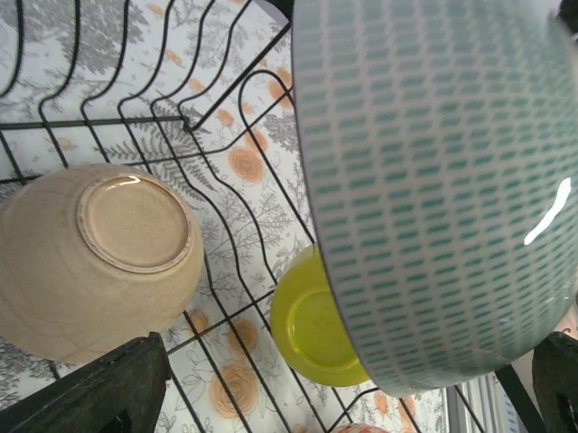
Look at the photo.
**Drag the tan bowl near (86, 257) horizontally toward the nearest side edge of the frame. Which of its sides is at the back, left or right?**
right

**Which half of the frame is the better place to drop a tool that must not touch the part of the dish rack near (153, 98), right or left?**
right

